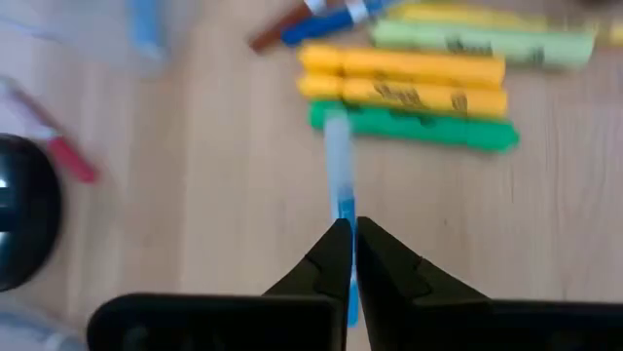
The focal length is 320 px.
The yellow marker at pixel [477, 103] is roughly 1.6cm across.
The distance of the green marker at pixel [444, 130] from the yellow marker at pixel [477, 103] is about 2.4cm.
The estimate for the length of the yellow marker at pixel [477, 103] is 12.4cm.
